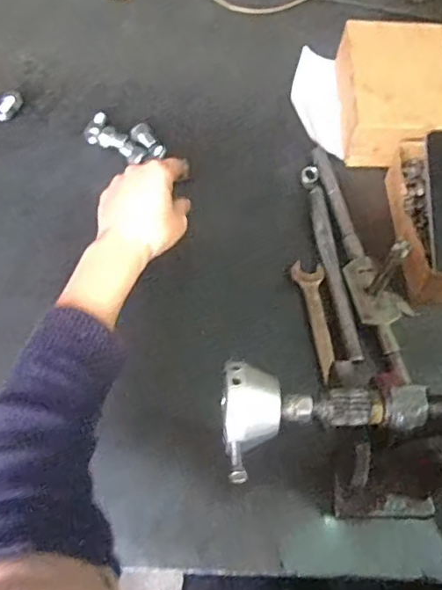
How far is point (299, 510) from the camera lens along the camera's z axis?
44.7 centimetres

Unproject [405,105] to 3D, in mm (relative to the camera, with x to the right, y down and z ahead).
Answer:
(198, -201, 611)

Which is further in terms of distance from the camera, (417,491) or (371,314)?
(371,314)

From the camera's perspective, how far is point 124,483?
0.445 m

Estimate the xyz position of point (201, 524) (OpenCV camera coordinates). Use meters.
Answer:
(-0.016, 0.192, 0.445)

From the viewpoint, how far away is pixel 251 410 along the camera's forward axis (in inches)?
12.06

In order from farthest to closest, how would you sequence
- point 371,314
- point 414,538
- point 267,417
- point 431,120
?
point 431,120
point 371,314
point 414,538
point 267,417

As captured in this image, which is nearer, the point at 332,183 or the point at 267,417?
the point at 267,417

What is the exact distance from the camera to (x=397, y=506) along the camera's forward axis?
0.449m

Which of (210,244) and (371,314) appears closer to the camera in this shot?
(371,314)

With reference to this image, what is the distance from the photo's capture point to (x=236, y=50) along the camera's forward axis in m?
0.757

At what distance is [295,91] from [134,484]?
1.595 ft

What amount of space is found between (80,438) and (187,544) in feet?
0.543

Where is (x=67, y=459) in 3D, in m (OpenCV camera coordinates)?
(-0.093, 0.099, 0.321)

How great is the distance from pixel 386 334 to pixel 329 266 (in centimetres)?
9.2

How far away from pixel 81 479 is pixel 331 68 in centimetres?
60.3

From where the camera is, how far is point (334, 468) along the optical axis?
457 millimetres

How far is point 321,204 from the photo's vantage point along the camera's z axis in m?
0.595

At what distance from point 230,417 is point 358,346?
0.245 metres

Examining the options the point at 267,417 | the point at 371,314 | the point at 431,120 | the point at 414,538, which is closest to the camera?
the point at 267,417

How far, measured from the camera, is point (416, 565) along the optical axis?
43.5 centimetres

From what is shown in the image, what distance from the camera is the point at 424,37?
2.185ft

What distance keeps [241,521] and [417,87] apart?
49.5 centimetres
